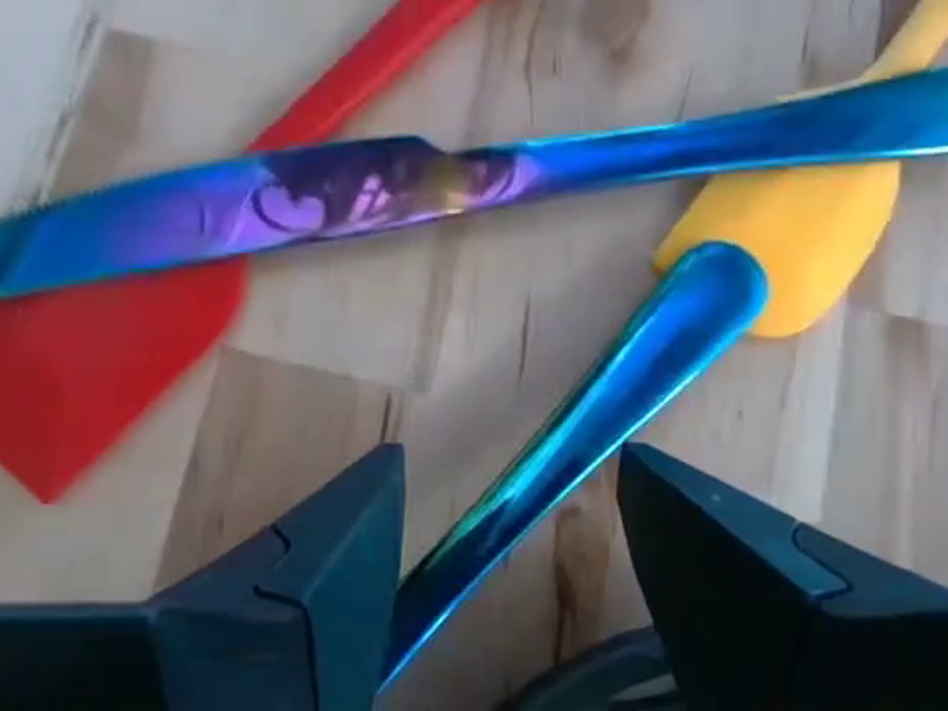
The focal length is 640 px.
Which way, rightward or leftward in the camera's view, must the red spatula near (68, 356) be slid to knock into the yellow spatula near (806, 216)?
rightward
If something were placed exactly halfway between the red spatula near (68, 356) and the yellow spatula near (806, 216), would it appear to the right of the red spatula near (68, 356)?
yes
